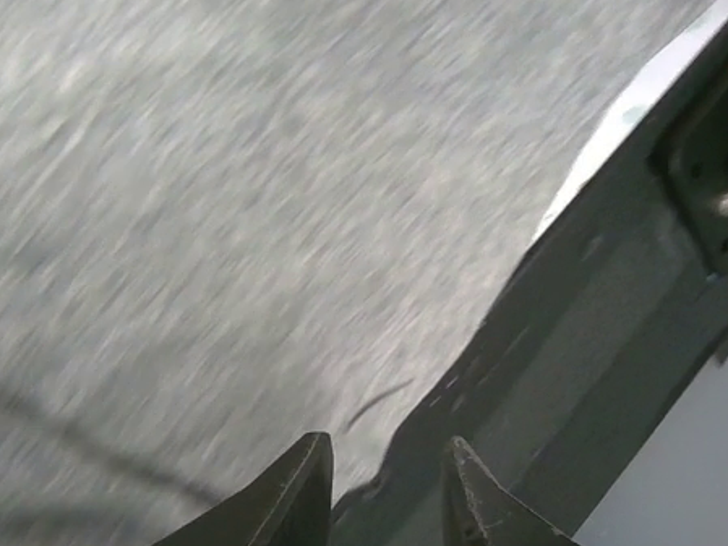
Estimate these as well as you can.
how far forward along the approach axis is the grey fabric seen at x=219, y=191 relative to the finger tips
~4.8 cm
What left-right shift would put the TCP in line with the grey fabric seen at x=219, y=191?
left by 3.9 cm
